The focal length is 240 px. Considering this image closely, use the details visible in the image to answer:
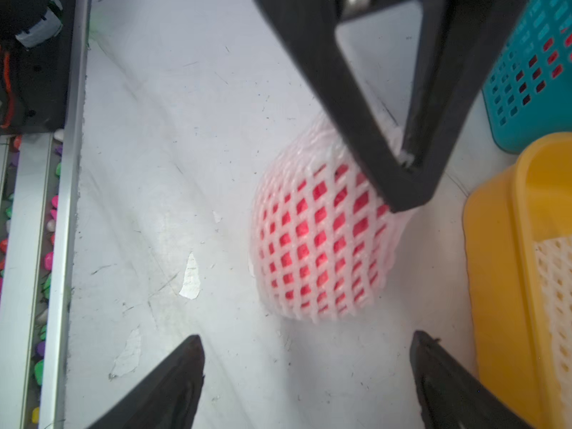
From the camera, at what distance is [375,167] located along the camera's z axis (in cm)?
7.1

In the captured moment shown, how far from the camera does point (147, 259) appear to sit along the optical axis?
186 millimetres

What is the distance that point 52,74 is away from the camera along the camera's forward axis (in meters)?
0.210

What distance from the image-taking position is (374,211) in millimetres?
93

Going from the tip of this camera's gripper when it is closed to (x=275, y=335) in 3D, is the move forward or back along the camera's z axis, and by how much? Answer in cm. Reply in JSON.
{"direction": "forward", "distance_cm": 7.9}

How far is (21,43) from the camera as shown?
213mm

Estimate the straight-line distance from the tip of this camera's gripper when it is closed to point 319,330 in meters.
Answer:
0.087

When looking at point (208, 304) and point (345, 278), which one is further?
point (208, 304)

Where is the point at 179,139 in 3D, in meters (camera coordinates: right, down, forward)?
(-0.088, -0.059, 0.208)

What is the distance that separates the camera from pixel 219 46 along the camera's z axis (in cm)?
23.2

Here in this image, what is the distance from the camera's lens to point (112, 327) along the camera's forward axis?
175mm

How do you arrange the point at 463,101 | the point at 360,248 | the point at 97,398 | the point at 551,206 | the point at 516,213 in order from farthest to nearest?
the point at 551,206 > the point at 97,398 > the point at 516,213 > the point at 360,248 > the point at 463,101

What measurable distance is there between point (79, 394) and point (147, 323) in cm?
5.2

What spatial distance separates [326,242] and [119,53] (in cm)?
25.4

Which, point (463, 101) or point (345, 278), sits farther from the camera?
point (345, 278)

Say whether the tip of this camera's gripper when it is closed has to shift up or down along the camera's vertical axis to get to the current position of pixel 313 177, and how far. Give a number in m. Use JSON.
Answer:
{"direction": "up", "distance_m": 0.063}

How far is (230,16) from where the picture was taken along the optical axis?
0.240 metres

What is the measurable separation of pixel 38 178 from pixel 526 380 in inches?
13.79

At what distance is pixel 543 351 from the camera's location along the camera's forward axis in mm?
113

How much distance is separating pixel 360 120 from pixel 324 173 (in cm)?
3.3

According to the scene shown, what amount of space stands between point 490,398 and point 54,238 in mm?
261

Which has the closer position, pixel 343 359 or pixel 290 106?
pixel 343 359

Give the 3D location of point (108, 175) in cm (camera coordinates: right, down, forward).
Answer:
(-13.8, -2.9, 20.0)

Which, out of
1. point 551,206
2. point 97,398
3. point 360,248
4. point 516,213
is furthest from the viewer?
point 551,206

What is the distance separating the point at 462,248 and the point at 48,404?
0.310 metres

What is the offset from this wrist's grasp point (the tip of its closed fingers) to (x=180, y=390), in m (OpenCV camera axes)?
(-0.043, 0.005, -0.013)

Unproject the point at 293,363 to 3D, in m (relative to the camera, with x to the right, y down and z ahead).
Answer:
(0.006, 0.097, 0.171)
